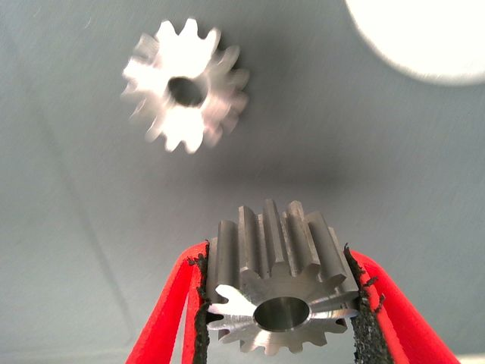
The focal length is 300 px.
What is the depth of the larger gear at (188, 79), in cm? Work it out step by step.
Actual span ~ 4.8 cm
Opposite edges: (161, 133), (214, 28)
Span in pixels = sqrt((214 - 161)**2 + (133 - 28)**2) = 118 px
Distance = focal length * actual span / span in pixels = 300 * 4.8 / 118 = 12.2 cm
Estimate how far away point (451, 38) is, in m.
0.137
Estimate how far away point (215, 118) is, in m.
0.127
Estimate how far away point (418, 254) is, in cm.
21.1
